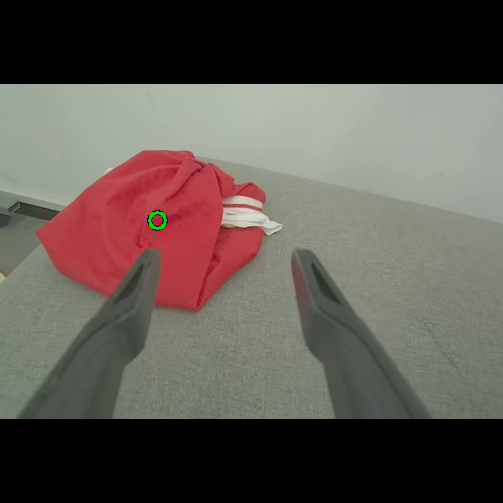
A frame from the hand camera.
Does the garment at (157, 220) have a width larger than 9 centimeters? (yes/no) Yes
